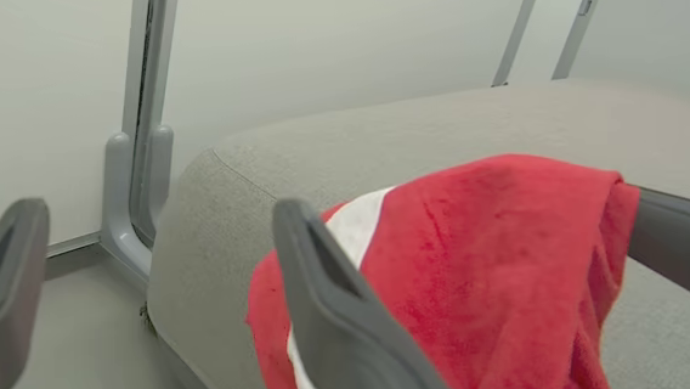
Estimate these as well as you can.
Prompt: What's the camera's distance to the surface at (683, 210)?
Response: 214 millimeters

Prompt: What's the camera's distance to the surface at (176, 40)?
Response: 808 millimeters

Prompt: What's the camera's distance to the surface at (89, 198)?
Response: 806 millimeters

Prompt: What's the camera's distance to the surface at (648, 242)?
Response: 219 millimeters

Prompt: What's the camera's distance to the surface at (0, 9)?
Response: 584 millimeters

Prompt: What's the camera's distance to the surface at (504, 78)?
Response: 1696 millimeters

